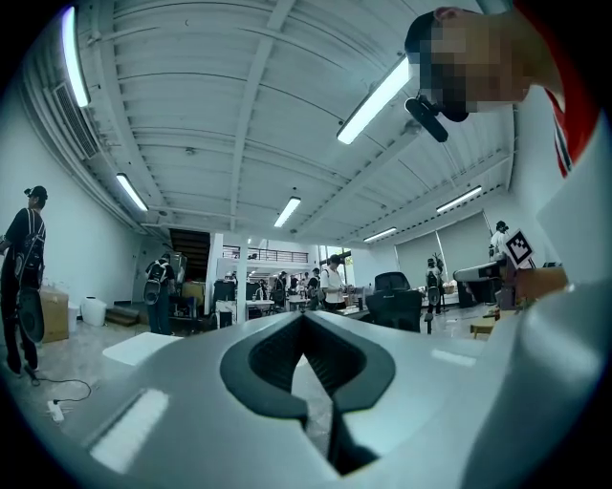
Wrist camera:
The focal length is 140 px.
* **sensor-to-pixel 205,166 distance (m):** 1.90
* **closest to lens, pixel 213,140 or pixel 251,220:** pixel 213,140
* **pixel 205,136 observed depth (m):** 1.41
